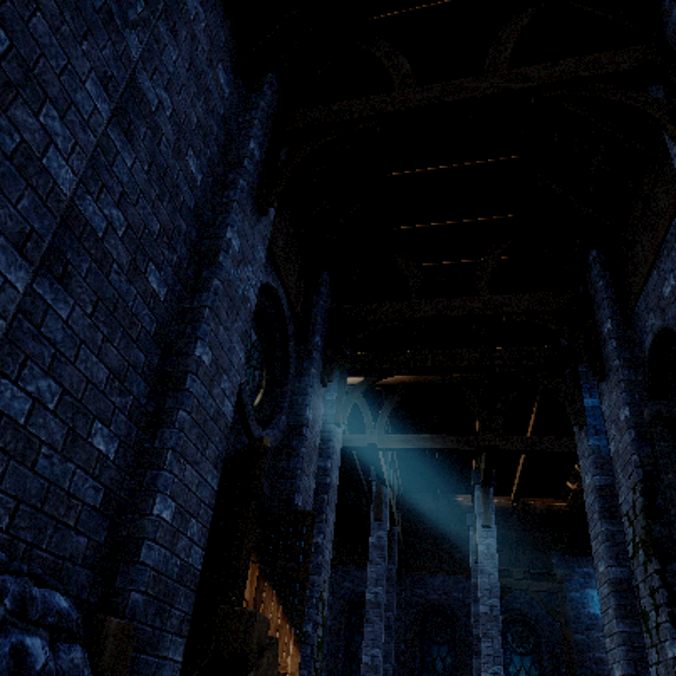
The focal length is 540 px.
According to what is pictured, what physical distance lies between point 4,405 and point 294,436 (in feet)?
19.3

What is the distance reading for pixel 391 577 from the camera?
62.2 feet

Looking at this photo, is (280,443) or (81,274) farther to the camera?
(280,443)

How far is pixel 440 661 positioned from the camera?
67.8 ft

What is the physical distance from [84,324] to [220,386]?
71.0 inches

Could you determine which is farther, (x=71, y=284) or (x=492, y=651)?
(x=492, y=651)

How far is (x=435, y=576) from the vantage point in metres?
22.3

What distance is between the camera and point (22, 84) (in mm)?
2784

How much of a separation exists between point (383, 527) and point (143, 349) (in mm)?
13462

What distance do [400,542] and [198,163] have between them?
1940 cm

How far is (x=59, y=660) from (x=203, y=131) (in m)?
5.09

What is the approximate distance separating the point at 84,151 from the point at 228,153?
3.39 meters

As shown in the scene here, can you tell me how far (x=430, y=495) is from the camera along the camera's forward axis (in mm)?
23080

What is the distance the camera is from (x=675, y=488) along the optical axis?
6.40 m

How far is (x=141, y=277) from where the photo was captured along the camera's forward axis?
4.37m

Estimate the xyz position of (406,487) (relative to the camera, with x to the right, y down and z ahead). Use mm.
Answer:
(2769, 6382, 22781)

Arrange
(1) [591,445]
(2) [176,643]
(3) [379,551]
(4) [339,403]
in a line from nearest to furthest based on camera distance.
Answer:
(2) [176,643]
(1) [591,445]
(4) [339,403]
(3) [379,551]

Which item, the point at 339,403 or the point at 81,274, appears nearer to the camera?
the point at 81,274

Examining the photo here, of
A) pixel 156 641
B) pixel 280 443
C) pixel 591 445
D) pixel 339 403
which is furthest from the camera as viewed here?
pixel 339 403

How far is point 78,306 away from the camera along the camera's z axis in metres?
3.52

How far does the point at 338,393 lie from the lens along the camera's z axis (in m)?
11.3

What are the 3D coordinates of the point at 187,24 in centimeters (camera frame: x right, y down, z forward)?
(-155, -311, 555)

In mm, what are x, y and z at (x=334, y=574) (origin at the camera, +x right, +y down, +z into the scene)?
(-223, 10389, 22766)
